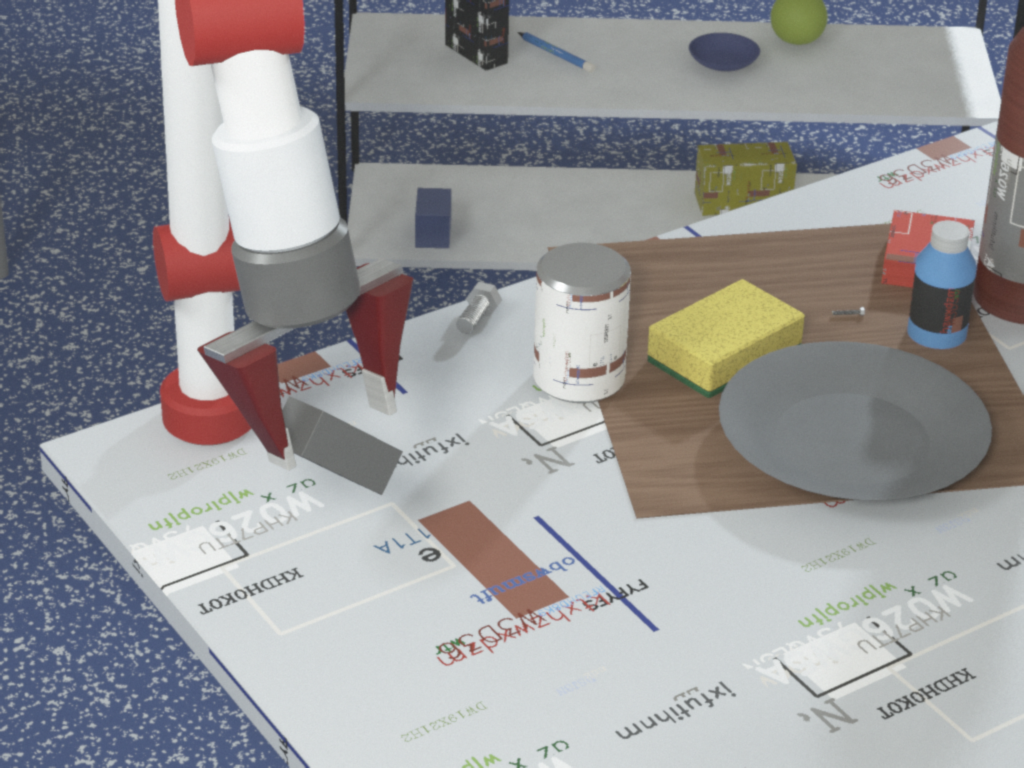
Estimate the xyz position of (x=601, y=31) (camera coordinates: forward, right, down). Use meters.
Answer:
(3.651, 0.125, -0.491)

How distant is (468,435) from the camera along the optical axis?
6.744 ft

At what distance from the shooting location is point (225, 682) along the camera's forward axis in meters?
1.84

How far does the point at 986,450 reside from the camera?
2010 mm

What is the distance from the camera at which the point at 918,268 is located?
2142 mm

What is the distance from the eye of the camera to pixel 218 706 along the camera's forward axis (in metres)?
2.87

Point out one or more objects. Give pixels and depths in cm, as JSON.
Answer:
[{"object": "plate", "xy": [855, 420], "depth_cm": 207.3}, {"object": "sponge", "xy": [722, 336], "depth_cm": 211.1}]

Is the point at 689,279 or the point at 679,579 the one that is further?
the point at 689,279

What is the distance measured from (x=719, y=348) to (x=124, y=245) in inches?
67.38

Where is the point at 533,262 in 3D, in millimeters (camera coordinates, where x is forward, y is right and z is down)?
(3609, 30, -167)

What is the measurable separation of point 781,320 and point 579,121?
1866 mm

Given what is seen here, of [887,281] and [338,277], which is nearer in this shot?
[338,277]

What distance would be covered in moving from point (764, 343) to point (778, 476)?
17.4 centimetres

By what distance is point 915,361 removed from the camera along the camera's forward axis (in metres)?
2.11

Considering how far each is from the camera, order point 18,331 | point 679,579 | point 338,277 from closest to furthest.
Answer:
point 338,277 → point 679,579 → point 18,331

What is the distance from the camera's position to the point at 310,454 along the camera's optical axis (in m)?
1.56

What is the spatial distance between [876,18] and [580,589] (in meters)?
2.53

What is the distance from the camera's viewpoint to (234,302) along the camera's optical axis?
3.53 m
